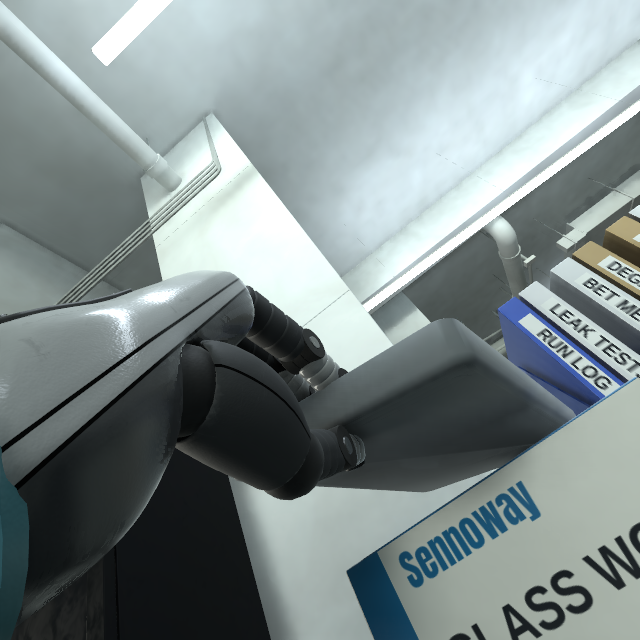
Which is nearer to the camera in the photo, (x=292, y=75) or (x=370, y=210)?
(x=292, y=75)

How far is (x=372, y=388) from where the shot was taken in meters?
0.145

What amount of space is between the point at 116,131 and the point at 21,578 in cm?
250.3

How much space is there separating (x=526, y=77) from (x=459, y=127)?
31.77 inches

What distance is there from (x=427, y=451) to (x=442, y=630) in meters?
0.082

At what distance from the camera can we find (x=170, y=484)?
2.654 feet

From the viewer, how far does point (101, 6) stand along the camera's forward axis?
6.873ft

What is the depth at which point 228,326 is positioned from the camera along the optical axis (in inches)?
4.26

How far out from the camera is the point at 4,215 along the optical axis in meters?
2.565

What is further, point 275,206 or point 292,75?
point 292,75

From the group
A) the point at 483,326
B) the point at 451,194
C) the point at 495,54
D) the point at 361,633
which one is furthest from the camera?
the point at 483,326

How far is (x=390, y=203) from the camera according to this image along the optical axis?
3949mm

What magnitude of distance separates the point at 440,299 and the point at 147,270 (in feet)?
13.754

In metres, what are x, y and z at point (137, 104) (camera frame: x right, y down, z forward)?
(-1.256, -1.483, 2.463)

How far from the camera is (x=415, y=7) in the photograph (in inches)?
109.43

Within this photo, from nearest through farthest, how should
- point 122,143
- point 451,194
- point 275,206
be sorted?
point 275,206
point 122,143
point 451,194

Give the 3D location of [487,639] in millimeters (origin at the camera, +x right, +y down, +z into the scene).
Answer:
(65, 124, 139)

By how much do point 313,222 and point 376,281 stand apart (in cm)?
99.7

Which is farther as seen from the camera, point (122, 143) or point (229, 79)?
point (229, 79)

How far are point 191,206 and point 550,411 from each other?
7.326 feet

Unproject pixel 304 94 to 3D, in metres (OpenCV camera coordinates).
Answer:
(-0.124, -1.802, 2.860)

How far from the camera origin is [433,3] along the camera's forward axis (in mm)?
2813

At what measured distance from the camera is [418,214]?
4233mm
